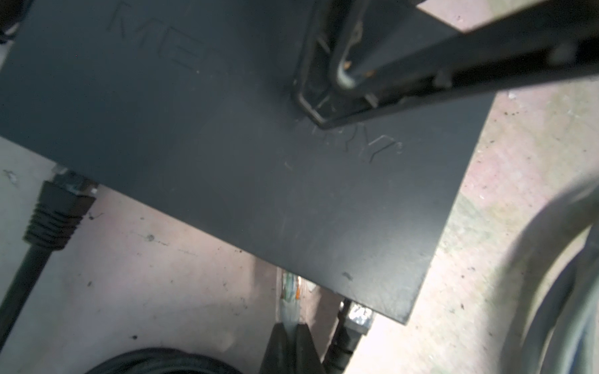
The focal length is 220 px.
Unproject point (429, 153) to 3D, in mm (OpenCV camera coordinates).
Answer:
(49, -12, 89)

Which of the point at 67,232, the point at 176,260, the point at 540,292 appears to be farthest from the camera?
the point at 540,292

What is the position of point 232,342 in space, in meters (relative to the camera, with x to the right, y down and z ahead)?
(-0.030, 0.065, 0.095)

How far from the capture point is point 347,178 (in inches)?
3.37

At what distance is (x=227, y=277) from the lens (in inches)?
3.84

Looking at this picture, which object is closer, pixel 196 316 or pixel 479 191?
pixel 196 316

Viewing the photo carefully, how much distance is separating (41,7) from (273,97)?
8.7cm

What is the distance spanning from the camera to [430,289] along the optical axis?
0.11 meters

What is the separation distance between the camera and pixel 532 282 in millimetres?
116

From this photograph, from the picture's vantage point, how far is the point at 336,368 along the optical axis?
0.08 m

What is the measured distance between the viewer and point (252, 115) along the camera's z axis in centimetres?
8.3

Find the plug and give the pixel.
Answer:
(290,296)

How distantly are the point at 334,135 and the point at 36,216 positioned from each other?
109 mm

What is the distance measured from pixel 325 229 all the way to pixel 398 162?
0.04 m

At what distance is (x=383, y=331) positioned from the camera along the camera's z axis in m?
0.10

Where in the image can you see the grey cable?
(566,278)

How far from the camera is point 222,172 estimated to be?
0.08 metres

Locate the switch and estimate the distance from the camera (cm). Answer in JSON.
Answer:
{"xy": [220, 164], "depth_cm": 8.1}

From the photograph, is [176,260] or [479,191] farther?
[479,191]

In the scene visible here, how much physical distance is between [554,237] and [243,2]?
17.8cm
